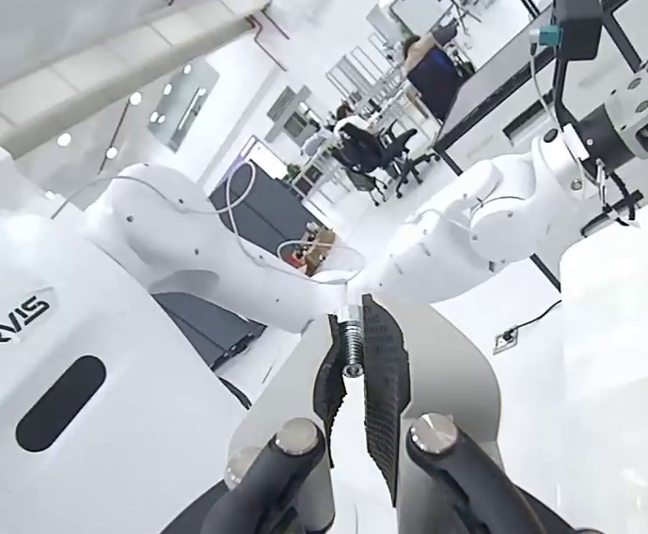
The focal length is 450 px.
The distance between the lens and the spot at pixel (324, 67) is 660.9 cm.
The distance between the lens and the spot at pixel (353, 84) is 581.0 cm.
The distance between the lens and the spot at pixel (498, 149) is 91.0 cm.
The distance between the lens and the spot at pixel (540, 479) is 107.1 cm.
